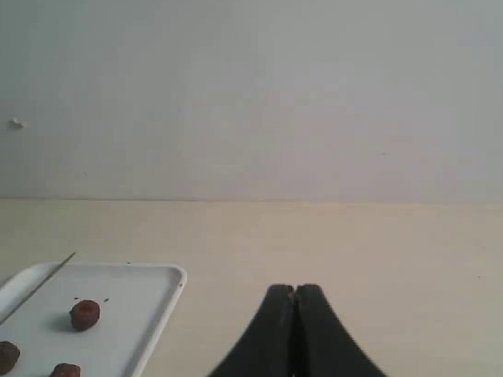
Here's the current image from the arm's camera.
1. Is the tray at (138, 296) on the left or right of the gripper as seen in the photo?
left
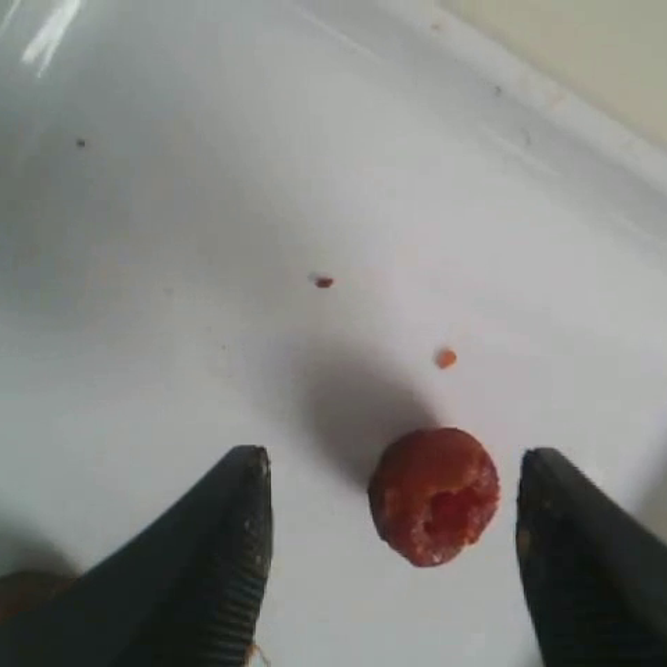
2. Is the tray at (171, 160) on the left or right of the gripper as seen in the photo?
left
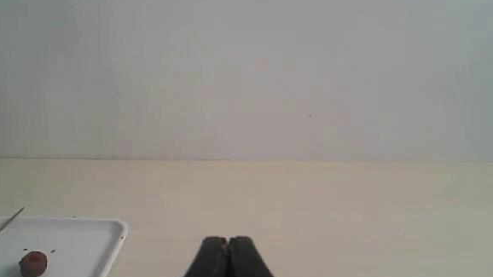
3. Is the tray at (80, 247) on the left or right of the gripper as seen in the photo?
left
